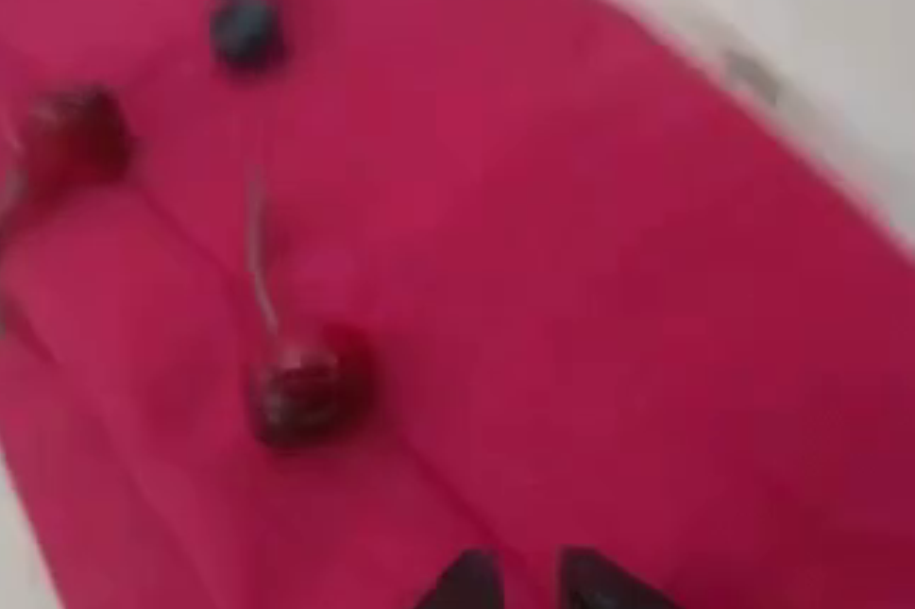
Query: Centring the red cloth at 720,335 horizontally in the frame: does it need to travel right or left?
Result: left
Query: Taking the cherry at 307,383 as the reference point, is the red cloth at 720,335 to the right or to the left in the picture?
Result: right
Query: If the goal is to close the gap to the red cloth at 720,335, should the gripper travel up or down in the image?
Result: up
